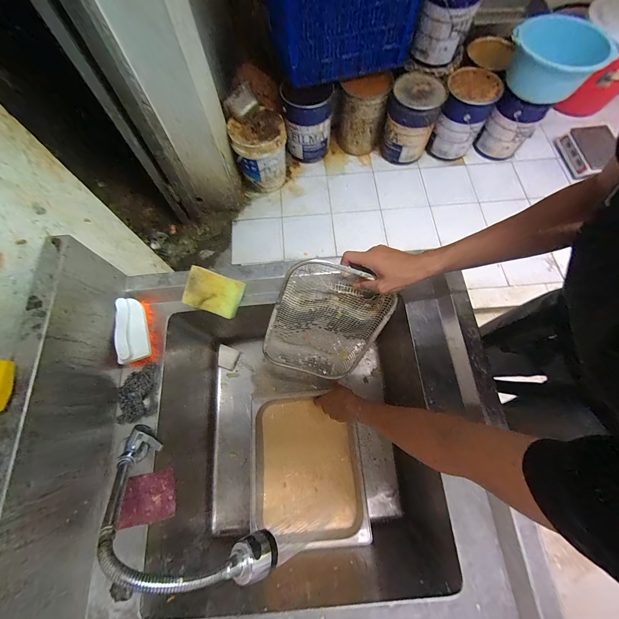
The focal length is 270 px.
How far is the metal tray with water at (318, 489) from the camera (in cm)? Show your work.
Edges: (310, 392), (310, 550)
Actual size across the line of sight ≈ 39.7 cm
Apparent size = 550 - 392 = 158 px
Depth = focal length * actual size / apparent size = 270 * 39.7 / 158 = 67.8 cm
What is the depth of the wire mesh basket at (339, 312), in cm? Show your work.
Edges: (348, 265), (312, 375)
Actual size across the line of sight ≈ 24.4 cm
Apparent size = sqrt((348 - 312)^2 + (375 - 265)^2) = 116 px
Depth = focal length * actual size / apparent size = 270 * 24.4 / 116 = 56.8 cm
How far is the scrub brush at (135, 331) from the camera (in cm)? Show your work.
Edges: (126, 298), (129, 365)
Actual size across the line of sight ≈ 13.3 cm
Apparent size = sqrt((129 - 126)^2 + (365 - 298)^2) = 67 px
Depth = focal length * actual size / apparent size = 270 * 13.3 / 67 = 53.6 cm
